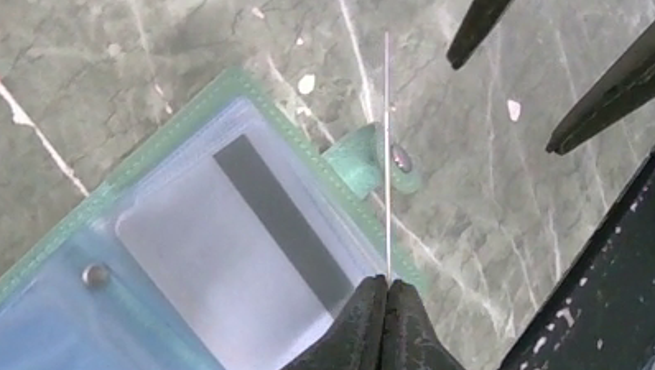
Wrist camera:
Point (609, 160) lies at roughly 34.4cm from the camera.
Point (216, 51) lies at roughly 23.7cm from the camera.
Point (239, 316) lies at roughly 21.3cm from the camera.
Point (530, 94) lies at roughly 32.0cm from the camera.
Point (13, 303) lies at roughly 18.3cm from the camera.
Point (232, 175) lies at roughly 21.6cm from the camera.
